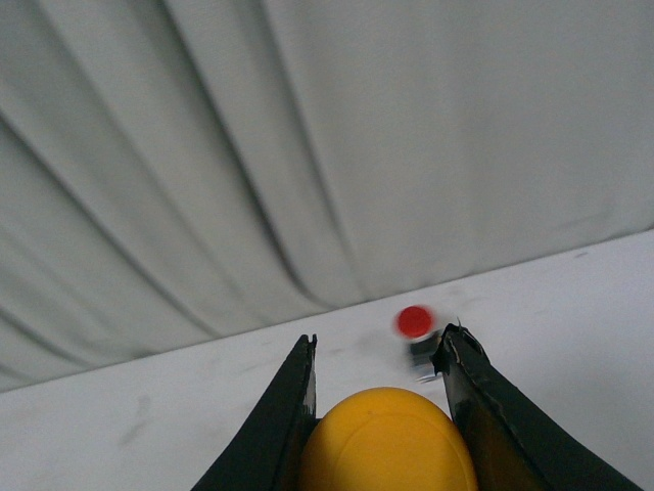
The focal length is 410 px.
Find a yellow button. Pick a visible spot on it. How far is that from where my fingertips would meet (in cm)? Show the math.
Where the fingertips would meet: at (360, 342), depth ≈ 10.0 cm
Yellow button: at (384, 439), depth ≈ 7.6 cm
Ahead = object depth − fingertip depth = 7.6 − 10.0 = -2.4 cm
Right of the fingertips ≈ 0.3 cm
Down from the fingertips ≈ 1.3 cm
Straight-line distance = √(ahead² + right² + down²) = √((-2.4)² + 0.3² + 1.3²) = 2.7 cm
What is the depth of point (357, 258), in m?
0.462
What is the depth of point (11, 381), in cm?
65.4
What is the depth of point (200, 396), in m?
0.511
